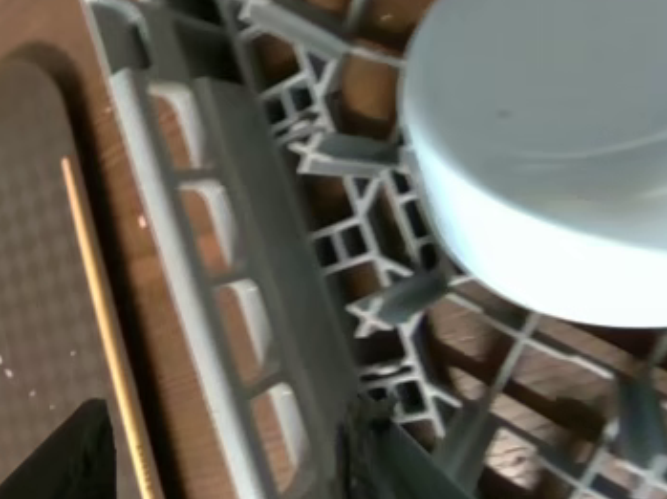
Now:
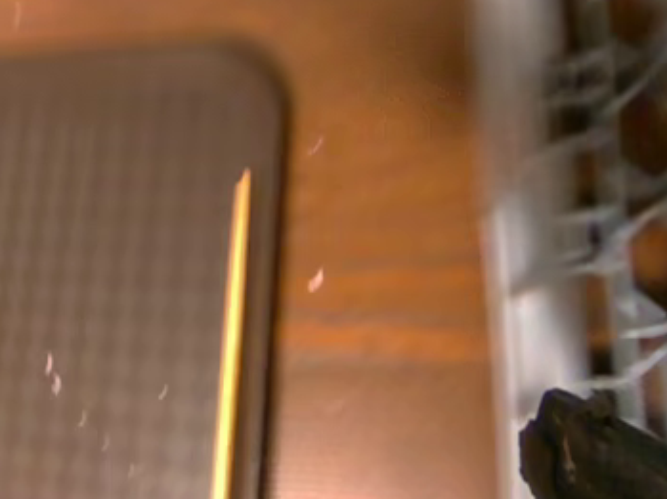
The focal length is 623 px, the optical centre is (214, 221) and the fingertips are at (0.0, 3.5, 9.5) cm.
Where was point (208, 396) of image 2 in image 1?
[98, 343]
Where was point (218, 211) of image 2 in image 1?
[59, 192]
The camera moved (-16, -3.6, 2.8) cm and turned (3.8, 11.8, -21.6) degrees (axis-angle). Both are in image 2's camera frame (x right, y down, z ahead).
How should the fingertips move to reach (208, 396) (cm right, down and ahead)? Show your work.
Same point in image 1: (98, 343)
Lens distortion: small
Corrected for the turn = (98, 343) rotated by (-3.8, -11.8, 21.6) degrees = (-91, 315)
Disparity in x = -91 − 208 = -299 px
Pixels from centre = -91 − 214 = -305 px
Depth = (focal length × move right − pixels from centre × move ahead) / disparity = (623 × (-16) − (-305) × 2.8) / (-299) = (-9968 − (-854)) / (-299) = -9114 / (-299) = 30.5 cm
Right of the camera = (x − centre x) × depth / focal length = (208 − 214) × 30.5 / 623 = -0.3 cm
Down from the camera = (y − centre y) × depth / focal length = (396 − 221) × 30.5 / 623 = 8.6 cm
Offset = (right, down, depth) − fingertips = (-0.3, 8.6, 30.5) − (0.0, 3.5, 9.5) = (-0.3, 5.1, 21.0) cm
If I closed now, would that point be between the fingertips? no
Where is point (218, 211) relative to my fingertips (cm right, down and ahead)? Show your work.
Same point in image 1: (59, 192)
Lens distortion: small
Corrected for the turn = (59, 192) rotated by (-3.8, -11.8, 21.6) degrees = (-67, 148)
Disparity in x = -67 − 218 = -285 px
Pixels from centre = -67 − 214 = -281 px
Depth = (focal length × move right − pixels from centre × move ahead) / disparity = (623 × (-16) − (-281) × 2.8) / (-285) = (-9968 − (-786.8)) / (-285) = -9181.2 / (-285) = 32.2 cm
Right of the camera = (x − centre x) × depth / focal length = (218 − 214) × 32.2 / 623 = 0.2 cm
Down from the camera = (y − centre y) × depth / focal length = (211 − 221) × 32.2 / 623 = -0.5 cm
Offset = (right, down, depth) − fingertips = (0.2, -0.5, 32.2) − (0.0, 3.5, 9.5) = (0.2, -4.0, 22.7) cm
If I closed now, would that point be between the fingertips? no
